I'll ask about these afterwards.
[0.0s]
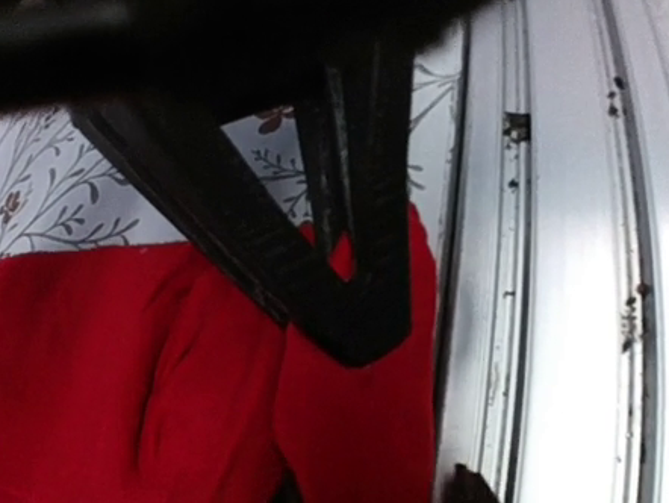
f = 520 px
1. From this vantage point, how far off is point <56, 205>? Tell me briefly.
Depth: 18.3 cm.
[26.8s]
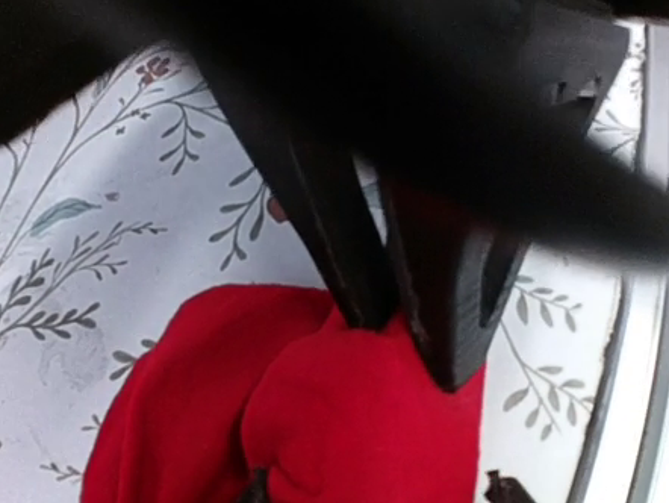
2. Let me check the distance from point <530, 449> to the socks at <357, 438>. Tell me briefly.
It's about 5.7 cm.
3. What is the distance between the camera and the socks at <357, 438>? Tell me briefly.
Its depth is about 8.0 cm.
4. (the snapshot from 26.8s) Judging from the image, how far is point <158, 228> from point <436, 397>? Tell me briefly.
Approximately 9.9 cm.
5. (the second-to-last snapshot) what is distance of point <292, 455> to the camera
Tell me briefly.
Approximately 9.4 cm.
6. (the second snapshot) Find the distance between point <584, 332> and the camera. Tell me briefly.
I'd say 12.6 cm.
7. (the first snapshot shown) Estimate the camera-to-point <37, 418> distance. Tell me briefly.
Depth: 13.3 cm.
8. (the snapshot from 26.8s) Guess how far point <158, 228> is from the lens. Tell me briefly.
It's 15.1 cm away.
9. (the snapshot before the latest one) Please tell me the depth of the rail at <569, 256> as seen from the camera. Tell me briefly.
That's 11.2 cm.
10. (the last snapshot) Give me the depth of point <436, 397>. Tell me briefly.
Roughly 9.1 cm.
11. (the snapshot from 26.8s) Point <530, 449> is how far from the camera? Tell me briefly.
Estimated at 11.2 cm.
